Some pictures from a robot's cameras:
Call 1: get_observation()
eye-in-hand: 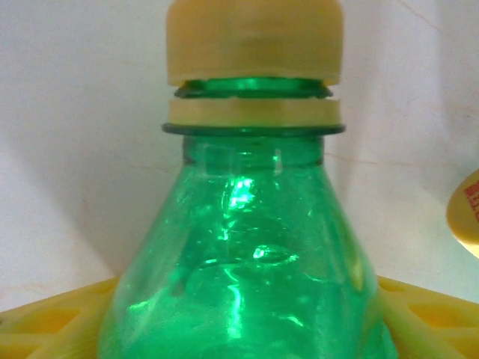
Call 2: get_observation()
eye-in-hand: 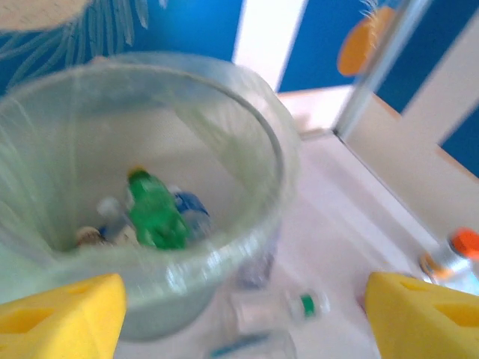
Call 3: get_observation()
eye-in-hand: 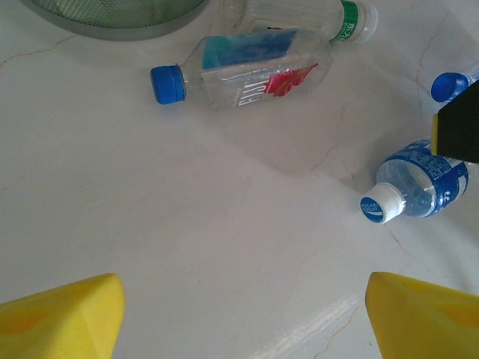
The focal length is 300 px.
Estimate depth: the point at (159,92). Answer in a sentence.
It's 23.8 centimetres away.
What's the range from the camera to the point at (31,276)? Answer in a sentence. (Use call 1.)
I'd estimate 8.8 centimetres.
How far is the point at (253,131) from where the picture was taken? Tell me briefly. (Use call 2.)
32.8 centimetres from the camera.
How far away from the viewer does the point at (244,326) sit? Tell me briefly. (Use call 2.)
Maybe 39.1 centimetres.
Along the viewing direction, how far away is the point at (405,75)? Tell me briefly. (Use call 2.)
Maybe 68.5 centimetres.
